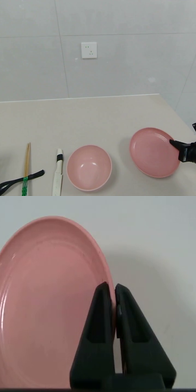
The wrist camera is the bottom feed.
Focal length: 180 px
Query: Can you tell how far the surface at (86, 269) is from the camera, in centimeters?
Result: around 14.4 cm
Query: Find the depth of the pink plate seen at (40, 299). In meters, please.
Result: around 0.171 m
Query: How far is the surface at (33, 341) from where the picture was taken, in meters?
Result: around 0.168 m
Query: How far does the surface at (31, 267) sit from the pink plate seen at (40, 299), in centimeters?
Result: around 3.5 cm
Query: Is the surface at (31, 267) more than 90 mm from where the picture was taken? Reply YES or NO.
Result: YES
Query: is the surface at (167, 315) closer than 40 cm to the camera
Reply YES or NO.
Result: YES
